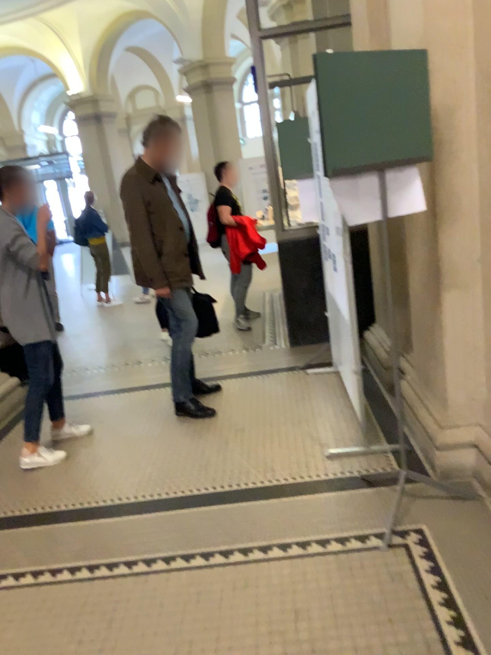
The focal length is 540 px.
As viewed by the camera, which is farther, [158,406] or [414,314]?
[158,406]

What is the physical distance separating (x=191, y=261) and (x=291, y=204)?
2.81 ft

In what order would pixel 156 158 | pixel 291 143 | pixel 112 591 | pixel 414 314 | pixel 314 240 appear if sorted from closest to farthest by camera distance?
pixel 112 591 < pixel 414 314 < pixel 156 158 < pixel 291 143 < pixel 314 240

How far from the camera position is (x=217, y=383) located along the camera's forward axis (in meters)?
4.17

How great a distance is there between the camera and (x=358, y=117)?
6.30 ft

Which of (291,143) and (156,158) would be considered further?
(291,143)

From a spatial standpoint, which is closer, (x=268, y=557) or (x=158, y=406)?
(x=268, y=557)

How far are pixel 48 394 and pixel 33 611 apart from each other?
141cm

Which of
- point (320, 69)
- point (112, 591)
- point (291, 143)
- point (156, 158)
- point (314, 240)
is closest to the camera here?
point (320, 69)

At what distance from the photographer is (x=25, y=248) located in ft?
9.82

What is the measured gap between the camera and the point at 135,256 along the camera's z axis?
3.48 metres

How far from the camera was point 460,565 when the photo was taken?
1955 mm

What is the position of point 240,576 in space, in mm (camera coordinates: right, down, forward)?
(-23, 953, 2064)

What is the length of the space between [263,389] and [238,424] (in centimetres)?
61

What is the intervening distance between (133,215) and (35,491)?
1724 millimetres

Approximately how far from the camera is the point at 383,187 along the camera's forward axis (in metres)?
2.07

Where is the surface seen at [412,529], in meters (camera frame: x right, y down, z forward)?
(0.66, 0.82, 2.17)

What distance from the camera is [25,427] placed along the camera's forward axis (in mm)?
3186

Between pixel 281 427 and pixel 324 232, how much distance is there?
126 cm

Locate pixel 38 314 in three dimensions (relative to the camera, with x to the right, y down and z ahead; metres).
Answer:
(-1.18, -0.06, 3.07)

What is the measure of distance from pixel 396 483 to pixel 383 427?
2.14 ft

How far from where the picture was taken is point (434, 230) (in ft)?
7.67

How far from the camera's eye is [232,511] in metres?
2.49
